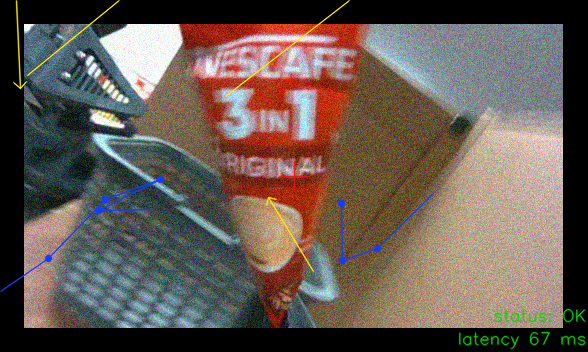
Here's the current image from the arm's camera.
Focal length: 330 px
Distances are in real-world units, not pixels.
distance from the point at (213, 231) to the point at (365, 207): 60.2 cm
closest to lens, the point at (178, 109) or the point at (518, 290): the point at (518, 290)
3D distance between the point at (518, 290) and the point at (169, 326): 59.0 cm
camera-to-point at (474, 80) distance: 214.0 cm
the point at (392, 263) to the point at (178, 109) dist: 72.5 cm
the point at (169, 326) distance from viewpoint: 47.3 cm
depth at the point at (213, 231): 43.2 cm
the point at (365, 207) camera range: 94.6 cm
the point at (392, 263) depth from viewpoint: 93.3 cm
